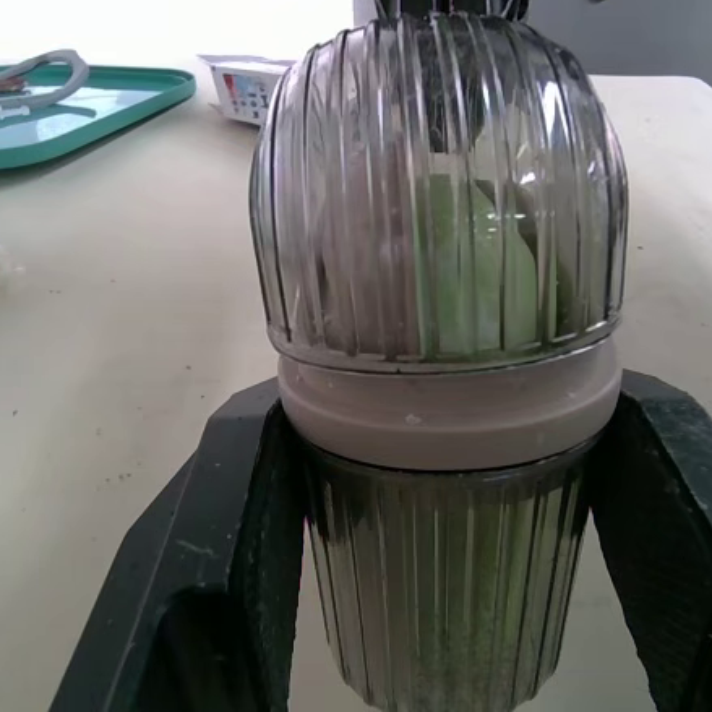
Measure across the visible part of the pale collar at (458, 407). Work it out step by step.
True size: about 3.7 cm
Edges: (290, 418), (617, 398)
Size in pixels = sqrt((617 - 290)^2 + (418 - 398)^2) = 328 px
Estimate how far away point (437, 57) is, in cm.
6.7
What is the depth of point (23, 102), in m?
0.433
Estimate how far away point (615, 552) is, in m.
0.079
